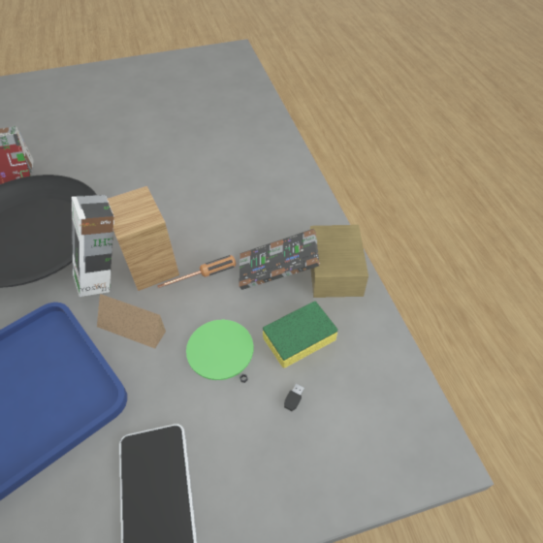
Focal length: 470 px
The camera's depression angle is 52°.
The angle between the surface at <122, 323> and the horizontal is 55°.
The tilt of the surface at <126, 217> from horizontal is 0°.
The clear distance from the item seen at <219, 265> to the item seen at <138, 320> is 5.6 cm.
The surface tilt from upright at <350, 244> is 90°.
